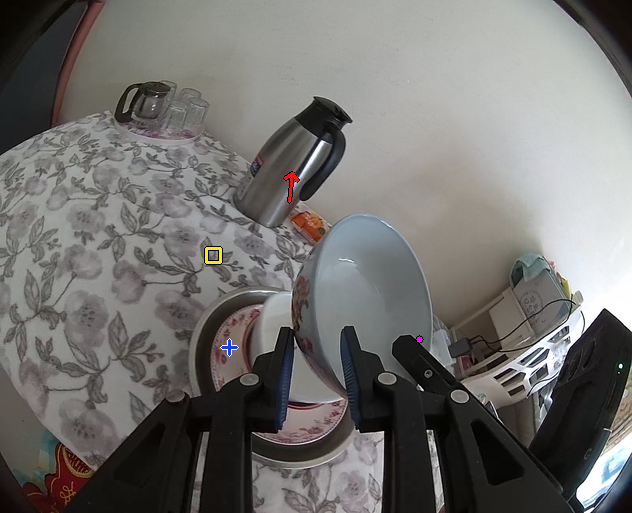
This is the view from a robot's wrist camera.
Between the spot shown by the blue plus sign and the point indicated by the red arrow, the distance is 30.9 centimetres.
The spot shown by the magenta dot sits 16.1 centimetres from the camera.
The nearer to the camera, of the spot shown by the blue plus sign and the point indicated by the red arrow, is the spot shown by the blue plus sign.
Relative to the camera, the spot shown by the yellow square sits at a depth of 35.9 centimetres.
